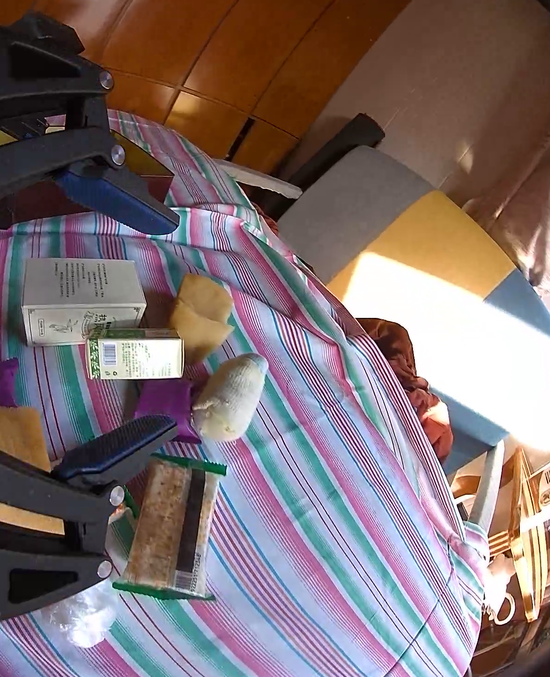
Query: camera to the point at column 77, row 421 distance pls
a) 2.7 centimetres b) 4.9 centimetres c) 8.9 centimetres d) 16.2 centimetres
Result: d) 16.2 centimetres
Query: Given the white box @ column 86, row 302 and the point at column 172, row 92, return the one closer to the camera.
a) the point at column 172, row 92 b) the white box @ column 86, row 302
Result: b) the white box @ column 86, row 302
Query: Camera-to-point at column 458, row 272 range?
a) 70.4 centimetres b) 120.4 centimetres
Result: a) 70.4 centimetres
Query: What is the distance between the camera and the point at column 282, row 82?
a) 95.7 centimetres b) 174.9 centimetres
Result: a) 95.7 centimetres
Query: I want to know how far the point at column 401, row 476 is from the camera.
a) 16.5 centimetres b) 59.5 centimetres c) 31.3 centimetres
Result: c) 31.3 centimetres
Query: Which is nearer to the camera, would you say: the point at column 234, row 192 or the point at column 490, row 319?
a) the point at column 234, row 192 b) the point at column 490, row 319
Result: a) the point at column 234, row 192
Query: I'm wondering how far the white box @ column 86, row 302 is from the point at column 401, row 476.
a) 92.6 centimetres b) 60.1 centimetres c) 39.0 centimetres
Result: c) 39.0 centimetres
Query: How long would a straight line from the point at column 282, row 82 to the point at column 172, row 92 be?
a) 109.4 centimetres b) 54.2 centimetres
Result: b) 54.2 centimetres
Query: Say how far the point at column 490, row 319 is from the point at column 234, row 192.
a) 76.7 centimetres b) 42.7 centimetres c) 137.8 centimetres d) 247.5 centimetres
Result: a) 76.7 centimetres
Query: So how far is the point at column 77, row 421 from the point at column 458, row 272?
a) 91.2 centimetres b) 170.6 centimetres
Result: a) 91.2 centimetres
